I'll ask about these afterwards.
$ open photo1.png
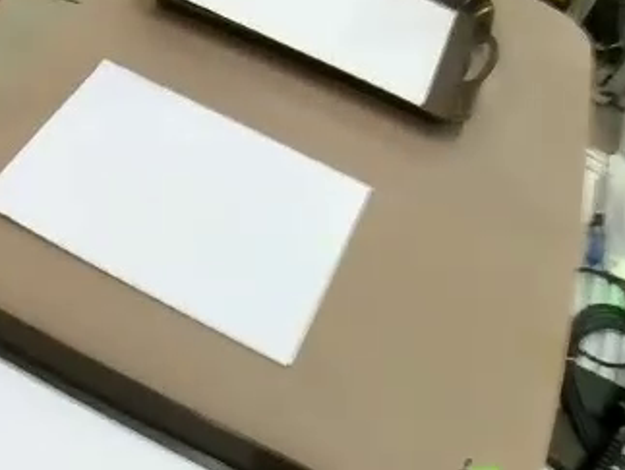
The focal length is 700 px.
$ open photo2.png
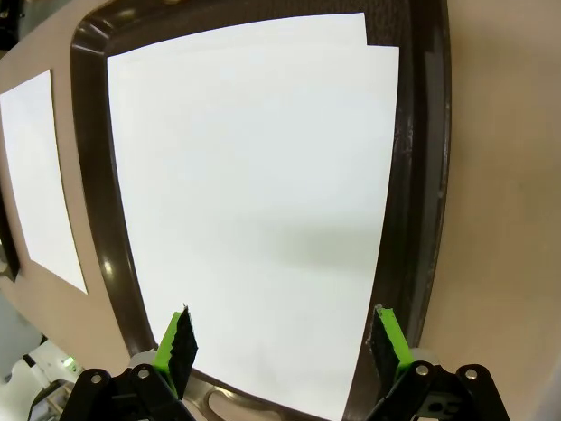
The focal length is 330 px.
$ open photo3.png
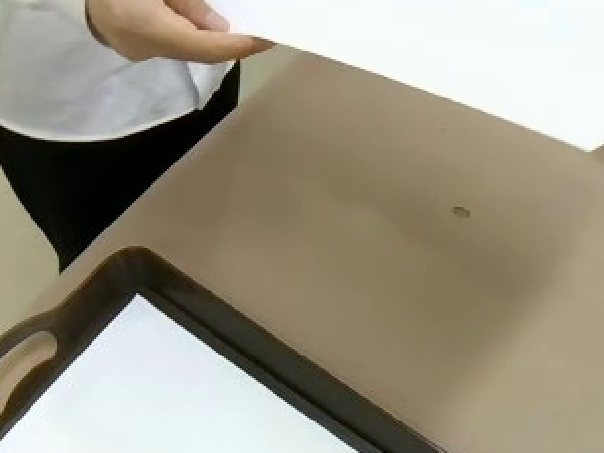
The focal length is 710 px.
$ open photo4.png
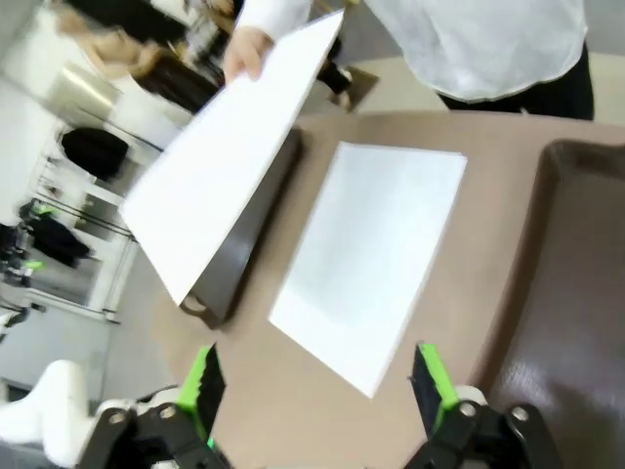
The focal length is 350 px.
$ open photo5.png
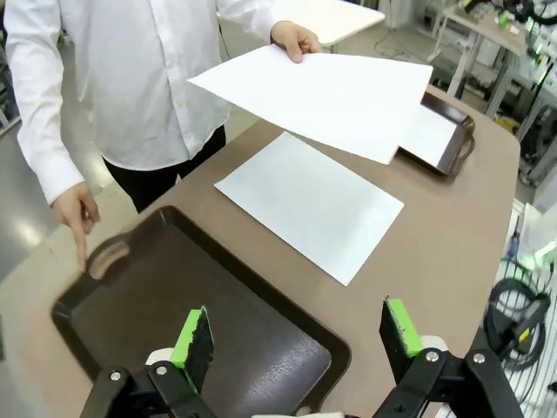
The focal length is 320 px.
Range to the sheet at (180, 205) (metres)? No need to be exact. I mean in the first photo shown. The distance from the camera to the sheet at (180, 205) comes out to 0.61 m.
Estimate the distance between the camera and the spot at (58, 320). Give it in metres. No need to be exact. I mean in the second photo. Along the camera's viewing axis, the spot at (58, 320) is 0.49 m out.
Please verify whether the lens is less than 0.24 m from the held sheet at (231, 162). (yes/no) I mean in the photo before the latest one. no
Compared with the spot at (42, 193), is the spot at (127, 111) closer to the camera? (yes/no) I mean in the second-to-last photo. no
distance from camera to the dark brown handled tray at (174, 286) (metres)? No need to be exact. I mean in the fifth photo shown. The range from the camera to the dark brown handled tray at (174, 286) is 0.46 m.
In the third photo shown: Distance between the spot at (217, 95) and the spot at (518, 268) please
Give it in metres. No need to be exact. The estimated distance from the spot at (518, 268) to the spot at (217, 95) is 0.49 m.
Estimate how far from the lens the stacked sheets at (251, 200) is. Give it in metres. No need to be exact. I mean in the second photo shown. The estimated depth of the stacked sheets at (251, 200) from the camera is 0.21 m.
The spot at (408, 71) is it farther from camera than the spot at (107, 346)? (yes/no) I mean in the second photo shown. no
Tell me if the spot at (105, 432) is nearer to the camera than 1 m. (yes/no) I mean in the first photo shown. yes
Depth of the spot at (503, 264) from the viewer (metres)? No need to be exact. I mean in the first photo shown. From the lens, the spot at (503, 264) is about 0.68 m away.
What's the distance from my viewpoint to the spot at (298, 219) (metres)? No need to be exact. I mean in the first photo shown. The spot at (298, 219) has a depth from the camera of 0.64 m.
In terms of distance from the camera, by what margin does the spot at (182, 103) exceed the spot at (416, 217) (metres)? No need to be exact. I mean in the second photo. The difference in camera distance, the spot at (182, 103) minus the spot at (416, 217), is 0.05 m.
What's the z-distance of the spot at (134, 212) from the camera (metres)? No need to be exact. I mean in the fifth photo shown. Looking through the camera, the spot at (134, 212) is about 1.57 m away.
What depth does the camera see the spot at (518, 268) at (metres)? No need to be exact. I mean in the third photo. Seen from the camera, the spot at (518, 268) lies at a depth of 0.60 m.
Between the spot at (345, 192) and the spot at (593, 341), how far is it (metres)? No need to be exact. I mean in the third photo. A string stretched from the spot at (593, 341) to the spot at (345, 192) would measure 0.26 m.
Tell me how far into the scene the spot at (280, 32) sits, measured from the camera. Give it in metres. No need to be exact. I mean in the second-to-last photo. The distance between the lens and the spot at (280, 32) is 0.42 m.
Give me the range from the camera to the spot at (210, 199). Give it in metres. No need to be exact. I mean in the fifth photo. The spot at (210, 199) is at a depth of 0.56 m.
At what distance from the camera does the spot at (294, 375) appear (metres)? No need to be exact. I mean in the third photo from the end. The spot at (294, 375) appears at a camera distance of 0.52 m.
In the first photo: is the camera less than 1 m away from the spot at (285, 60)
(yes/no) yes
